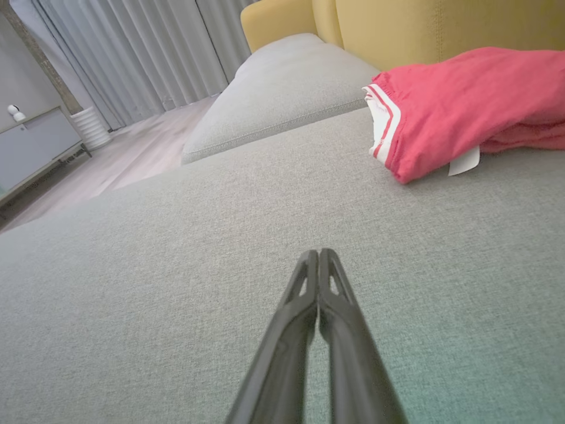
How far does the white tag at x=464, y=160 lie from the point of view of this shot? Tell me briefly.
Roughly 21.5 centimetres from the viewpoint.
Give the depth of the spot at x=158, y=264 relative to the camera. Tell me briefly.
Around 26.0 centimetres.
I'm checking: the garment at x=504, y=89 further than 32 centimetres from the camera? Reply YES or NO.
NO
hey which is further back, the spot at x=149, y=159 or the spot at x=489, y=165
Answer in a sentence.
I think the spot at x=149, y=159.
